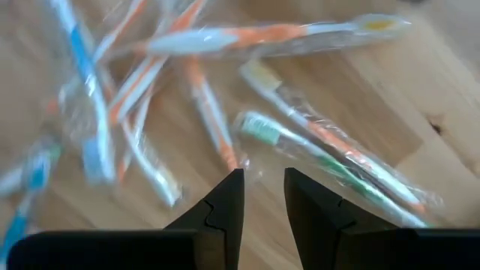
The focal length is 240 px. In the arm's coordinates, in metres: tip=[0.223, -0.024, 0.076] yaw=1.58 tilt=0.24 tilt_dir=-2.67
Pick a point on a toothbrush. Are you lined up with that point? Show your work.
Toothbrush: at (257, 124)
Where the gripper would land: (269, 142)
Gap right in the image ≈ -0.010 m
Gap up in the image ≈ 0.014 m
Image right, in the arm's axes = (cos(yaw), sin(yaw)) = (cos(1.58), sin(1.58)) = (-0.009, 1.000)
Image up, in the arm's axes = (-sin(yaw), cos(yaw)) = (-1.000, -0.009)
Move = gap right × image right + gap up × image up = -0.010 × (-0.009, 1.000) + 0.014 × (-1.000, -0.009) = (-0.014, -0.010) m
Goal = tip + move = (0.223, -0.024) + (-0.014, -0.010) = (0.209, -0.034) m
Length of the move = √((-0.014)² + (-0.010)²) = 0.017 m
Lined up (within 0.02 m)? 0.017 < 0.02, so yes
